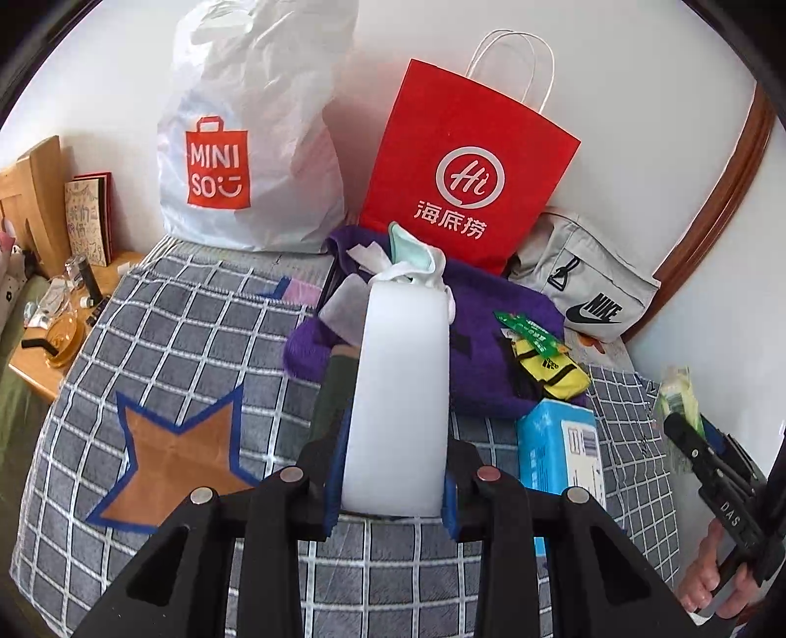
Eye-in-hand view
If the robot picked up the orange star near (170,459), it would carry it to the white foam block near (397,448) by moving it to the right in the frame.
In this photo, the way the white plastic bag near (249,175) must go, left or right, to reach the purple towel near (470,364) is right.
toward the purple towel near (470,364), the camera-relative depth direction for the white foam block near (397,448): farther
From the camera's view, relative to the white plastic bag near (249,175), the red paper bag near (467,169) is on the right.
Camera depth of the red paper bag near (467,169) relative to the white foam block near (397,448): farther.
